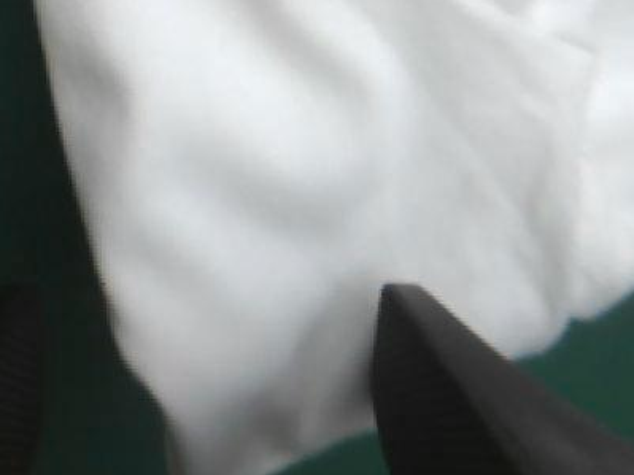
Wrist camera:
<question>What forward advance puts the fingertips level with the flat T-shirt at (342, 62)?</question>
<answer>1.2 centimetres.</answer>
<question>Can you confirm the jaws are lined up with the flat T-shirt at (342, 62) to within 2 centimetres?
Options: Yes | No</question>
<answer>No</answer>
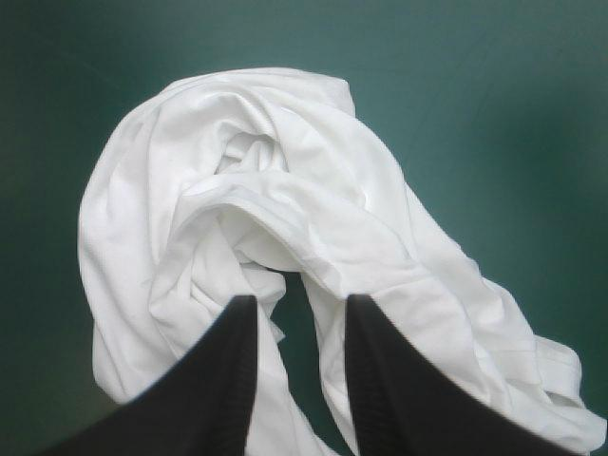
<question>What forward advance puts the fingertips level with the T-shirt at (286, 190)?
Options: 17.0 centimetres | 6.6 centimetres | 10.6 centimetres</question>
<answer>17.0 centimetres</answer>
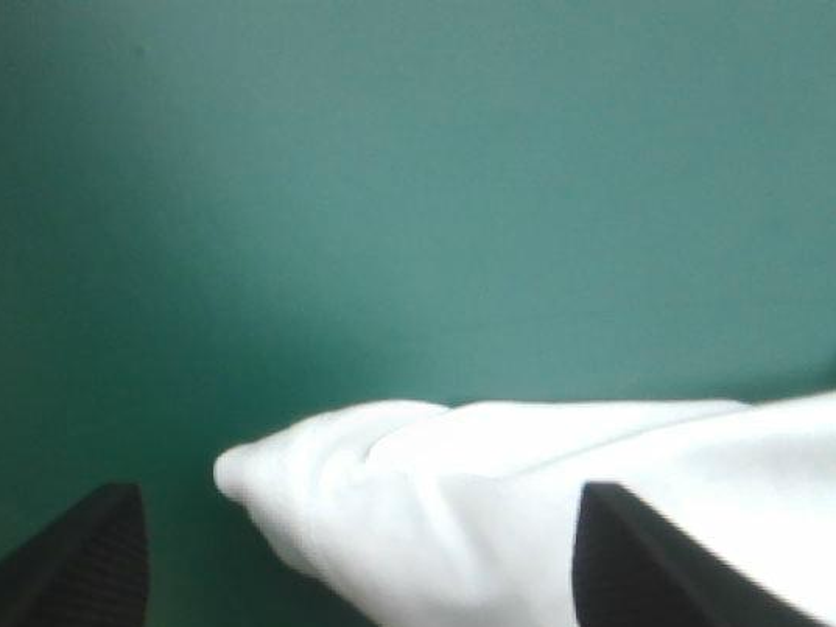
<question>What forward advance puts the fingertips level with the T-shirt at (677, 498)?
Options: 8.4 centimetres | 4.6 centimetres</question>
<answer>4.6 centimetres</answer>
